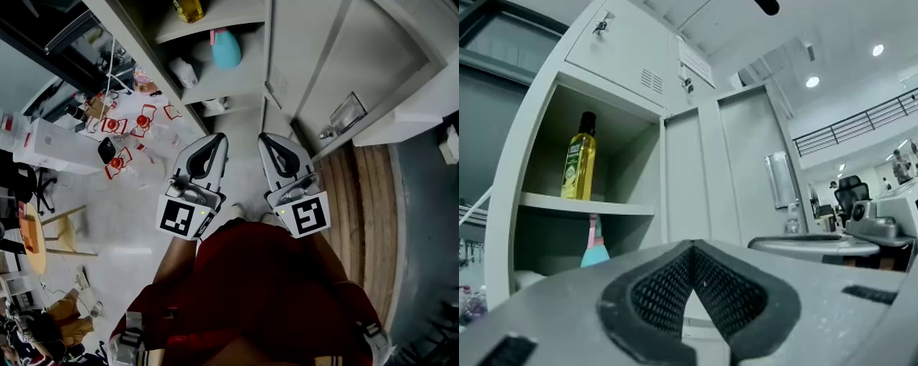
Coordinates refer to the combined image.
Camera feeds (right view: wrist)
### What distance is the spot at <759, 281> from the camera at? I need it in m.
About 0.064 metres from the camera.

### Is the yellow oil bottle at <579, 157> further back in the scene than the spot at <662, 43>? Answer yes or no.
no

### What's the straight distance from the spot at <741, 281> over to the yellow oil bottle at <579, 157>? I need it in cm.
Around 34.1 centimetres, point to point.

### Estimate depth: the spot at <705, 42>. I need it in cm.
Around 146.8 centimetres.

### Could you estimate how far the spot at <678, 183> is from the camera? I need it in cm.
34.2 centimetres, roughly.

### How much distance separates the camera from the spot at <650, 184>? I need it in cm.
The camera is 40.9 centimetres from the spot at <650, 184>.

